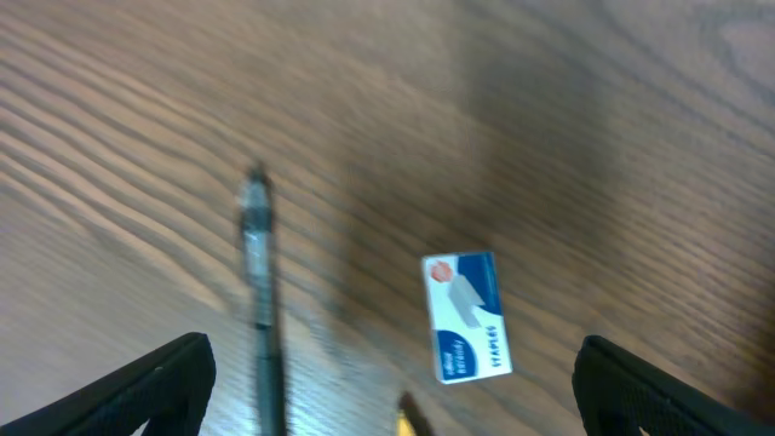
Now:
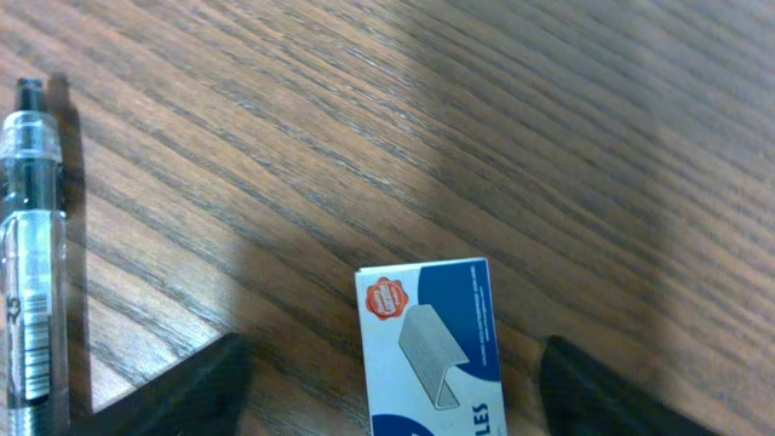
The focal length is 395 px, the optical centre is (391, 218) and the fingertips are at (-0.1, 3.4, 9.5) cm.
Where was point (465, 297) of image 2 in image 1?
[481, 271]
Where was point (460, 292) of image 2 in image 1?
[479, 269]
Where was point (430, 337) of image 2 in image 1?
[463, 291]
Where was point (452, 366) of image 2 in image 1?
[476, 306]
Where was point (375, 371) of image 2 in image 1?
[436, 308]
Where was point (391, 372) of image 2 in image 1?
[445, 309]
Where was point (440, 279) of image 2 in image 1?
[468, 262]
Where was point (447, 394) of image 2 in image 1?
[473, 320]
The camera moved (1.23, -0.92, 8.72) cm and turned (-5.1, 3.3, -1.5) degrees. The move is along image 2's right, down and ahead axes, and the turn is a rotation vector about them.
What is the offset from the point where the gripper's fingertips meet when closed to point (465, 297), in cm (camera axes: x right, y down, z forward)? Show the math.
Same point in image 1: (481, 271)
Lens distortion: small
With the camera's turn undone = (481, 271) rotated by (5.1, -3.3, 1.5) degrees = (456, 237)
Shift in y = 237 - 297 = -60 px
Pixels from centre = 237 - 218 = 19 px
Depth = (focal length × move down - pixels from centre × move ahead) / shift = (395 × (-0.92) - 19 × 8.72) / (-60) = (-363.4 - 165.68) / (-60) = -529.08 / (-60) = 8.8 cm
Right of the camera = (x - centre x) × depth / focal length = (465 - 391) × 8.8 / 395 = 1.6 cm
Down from the camera = (y - centre y) × depth / focal length = (297 - 218) × 8.8 / 395 = 1.8 cm
From the fingertips = (right, down, depth) - fingertips = (1.6, 1.8, 8.8) - (-0.1, 3.4, 9.5) = (1.7, -1.6, -0.7) cm
Between the fingers? maybe
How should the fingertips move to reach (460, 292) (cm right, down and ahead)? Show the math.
Same point in image 1: (479, 269)
Lens distortion: small
With the camera's turn undone = (479, 269) rotated by (5.1, -3.3, 1.5) degrees = (454, 235)
Shift in y = 235 - 292 = -57 px
Pixels from centre = 235 - 218 = 17 px
Depth = (focal length × move down - pixels from centre × move ahead) / shift = (395 × (-0.92) - 17 × 8.72) / (-57) = (-363.4 - 148.24) / (-57) = -511.64 / (-57) = 9.0 cm
Right of the camera = (x - centre x) × depth / focal length = (460 - 391) × 9.0 / 395 = 1.6 cm
Down from the camera = (y - centre y) × depth / focal length = (292 - 218) × 9.0 / 395 = 1.7 cm
From the fingertips = (right, down, depth) - fingertips = (1.6, 1.7, 9.0) - (-0.1, 3.4, 9.5) = (1.7, -1.7, -0.5) cm
Between the fingers? maybe
